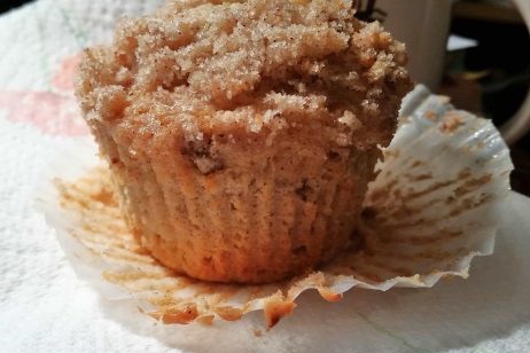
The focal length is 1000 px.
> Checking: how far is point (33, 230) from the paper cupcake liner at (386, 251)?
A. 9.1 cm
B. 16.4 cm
A
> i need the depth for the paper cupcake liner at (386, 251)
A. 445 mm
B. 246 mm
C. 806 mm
B
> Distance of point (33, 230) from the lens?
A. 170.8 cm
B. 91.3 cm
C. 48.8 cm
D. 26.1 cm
D
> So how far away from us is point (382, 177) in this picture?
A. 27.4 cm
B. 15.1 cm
A
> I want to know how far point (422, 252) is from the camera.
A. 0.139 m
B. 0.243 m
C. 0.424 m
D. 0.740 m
B
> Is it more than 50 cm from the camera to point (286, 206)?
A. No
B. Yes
A
